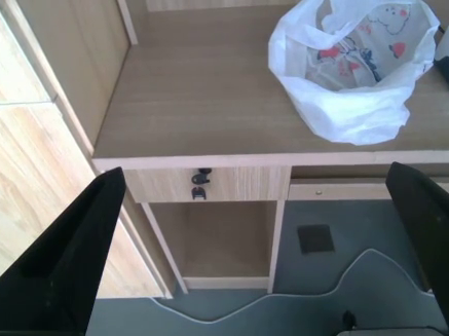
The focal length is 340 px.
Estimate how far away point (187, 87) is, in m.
0.619
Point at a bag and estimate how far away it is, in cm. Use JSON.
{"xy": [351, 46], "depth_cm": 64.7}
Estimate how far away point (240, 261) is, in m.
1.009
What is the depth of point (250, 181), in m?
0.585
